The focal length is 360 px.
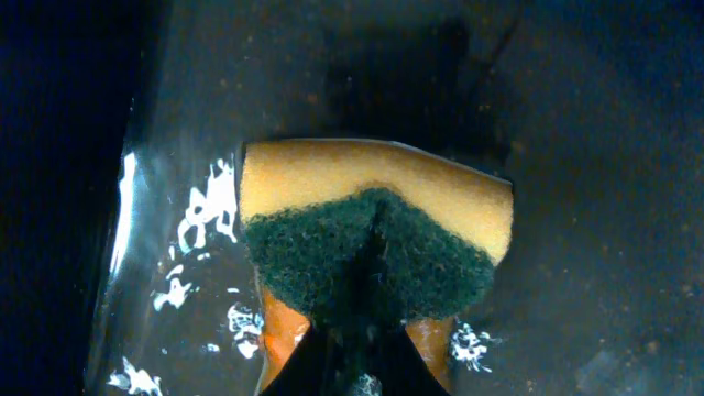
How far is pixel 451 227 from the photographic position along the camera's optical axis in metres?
0.075

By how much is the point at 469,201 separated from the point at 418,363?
33 mm

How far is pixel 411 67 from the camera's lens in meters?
0.080

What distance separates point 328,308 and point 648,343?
3.54 inches

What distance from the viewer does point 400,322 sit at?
78 mm

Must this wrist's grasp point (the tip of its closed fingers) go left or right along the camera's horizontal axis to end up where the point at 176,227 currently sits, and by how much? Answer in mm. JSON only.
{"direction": "left", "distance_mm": 48}

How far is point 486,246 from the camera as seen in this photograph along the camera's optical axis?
75 mm

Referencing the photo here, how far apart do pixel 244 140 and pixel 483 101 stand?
0.057 meters

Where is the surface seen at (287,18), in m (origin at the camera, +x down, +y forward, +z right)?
(-0.040, 0.079, -0.015)

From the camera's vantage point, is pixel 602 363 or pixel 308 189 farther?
pixel 602 363

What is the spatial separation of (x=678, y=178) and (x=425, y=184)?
6.2 cm

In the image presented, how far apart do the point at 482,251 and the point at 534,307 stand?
3.6cm

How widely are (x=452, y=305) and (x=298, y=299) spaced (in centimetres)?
3.4

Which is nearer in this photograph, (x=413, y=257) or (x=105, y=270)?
(x=413, y=257)

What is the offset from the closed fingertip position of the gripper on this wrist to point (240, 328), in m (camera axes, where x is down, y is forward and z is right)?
(0.005, 0.011, -0.033)

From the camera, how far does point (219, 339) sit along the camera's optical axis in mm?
108

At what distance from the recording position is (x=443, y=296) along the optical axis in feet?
0.254

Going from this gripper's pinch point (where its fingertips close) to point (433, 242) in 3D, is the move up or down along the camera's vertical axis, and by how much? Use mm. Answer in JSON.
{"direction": "up", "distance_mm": 24}

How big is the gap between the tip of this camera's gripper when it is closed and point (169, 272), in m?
0.054

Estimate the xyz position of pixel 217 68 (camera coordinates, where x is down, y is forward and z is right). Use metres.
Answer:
(-0.030, 0.083, -0.032)

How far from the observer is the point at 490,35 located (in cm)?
7.7

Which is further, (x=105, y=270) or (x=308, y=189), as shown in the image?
(x=105, y=270)

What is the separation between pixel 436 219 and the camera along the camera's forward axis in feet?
0.246

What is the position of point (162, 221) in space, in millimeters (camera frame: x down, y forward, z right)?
(6, 96, -52)

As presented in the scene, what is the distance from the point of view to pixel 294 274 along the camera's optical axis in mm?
78
